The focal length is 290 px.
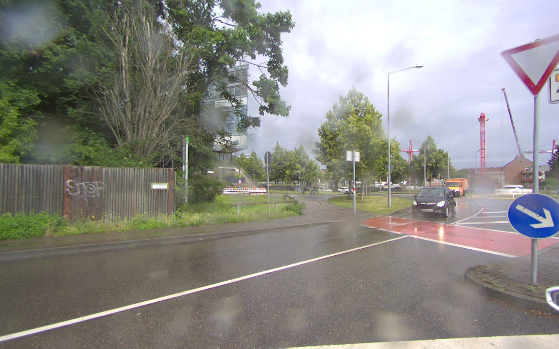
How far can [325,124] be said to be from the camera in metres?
33.6

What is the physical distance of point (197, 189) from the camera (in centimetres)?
2452

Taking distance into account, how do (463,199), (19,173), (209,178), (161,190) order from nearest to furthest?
1. (463,199)
2. (19,173)
3. (161,190)
4. (209,178)

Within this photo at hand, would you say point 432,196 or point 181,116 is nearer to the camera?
point 181,116

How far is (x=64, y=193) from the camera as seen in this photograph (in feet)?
29.7

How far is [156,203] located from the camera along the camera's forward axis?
1052 cm

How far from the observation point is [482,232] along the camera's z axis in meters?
4.12

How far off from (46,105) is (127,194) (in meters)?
7.99

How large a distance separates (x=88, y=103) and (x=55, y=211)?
15.3 ft

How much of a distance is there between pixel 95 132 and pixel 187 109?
4302 mm

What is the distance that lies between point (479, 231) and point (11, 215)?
37.0 ft

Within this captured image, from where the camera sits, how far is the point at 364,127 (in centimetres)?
2428

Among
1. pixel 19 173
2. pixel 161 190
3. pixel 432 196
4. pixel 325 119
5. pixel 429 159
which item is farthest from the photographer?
pixel 429 159

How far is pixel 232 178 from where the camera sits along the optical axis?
166 ft

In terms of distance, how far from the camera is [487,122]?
165 inches

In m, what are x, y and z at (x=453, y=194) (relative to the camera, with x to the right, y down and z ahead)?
(2.63, 0.26, 4.39)

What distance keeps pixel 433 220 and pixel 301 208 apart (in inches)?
273

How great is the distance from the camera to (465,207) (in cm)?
427

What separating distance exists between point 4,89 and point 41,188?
4.50 m

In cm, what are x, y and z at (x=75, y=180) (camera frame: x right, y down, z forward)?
(-662, 11, 921)

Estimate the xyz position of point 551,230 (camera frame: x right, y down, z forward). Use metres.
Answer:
(3.57, 0.69, 3.78)

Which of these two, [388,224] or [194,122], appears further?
[194,122]

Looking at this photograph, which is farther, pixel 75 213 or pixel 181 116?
pixel 181 116
